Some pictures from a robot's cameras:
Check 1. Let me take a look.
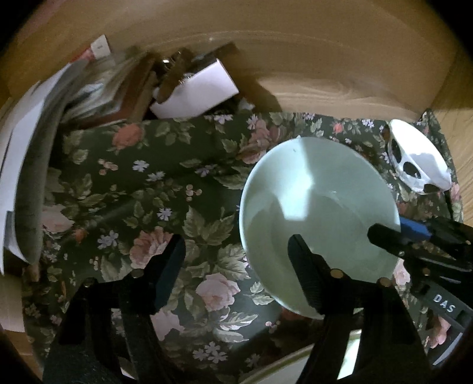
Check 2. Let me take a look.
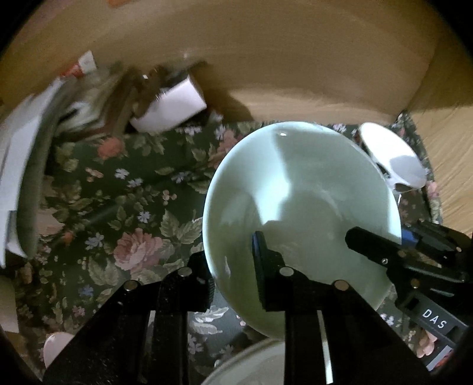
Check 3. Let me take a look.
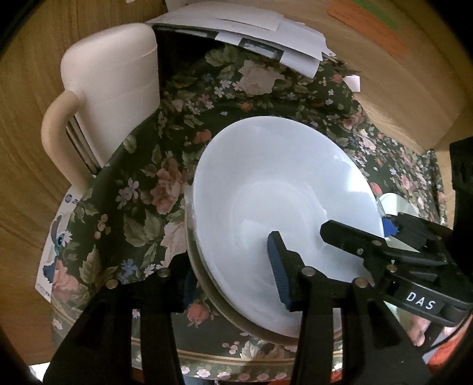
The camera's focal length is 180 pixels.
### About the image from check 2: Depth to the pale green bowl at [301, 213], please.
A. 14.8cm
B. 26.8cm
A

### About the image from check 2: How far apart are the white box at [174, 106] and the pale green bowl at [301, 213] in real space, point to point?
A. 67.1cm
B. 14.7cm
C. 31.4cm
B

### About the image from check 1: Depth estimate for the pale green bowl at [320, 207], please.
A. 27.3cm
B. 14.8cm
B

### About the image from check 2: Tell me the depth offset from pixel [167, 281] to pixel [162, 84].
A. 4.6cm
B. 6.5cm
B

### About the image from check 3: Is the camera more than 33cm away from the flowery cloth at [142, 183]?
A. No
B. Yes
A

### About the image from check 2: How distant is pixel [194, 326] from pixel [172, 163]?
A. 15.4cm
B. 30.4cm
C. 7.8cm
A

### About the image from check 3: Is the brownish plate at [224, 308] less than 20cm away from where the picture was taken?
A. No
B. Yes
B

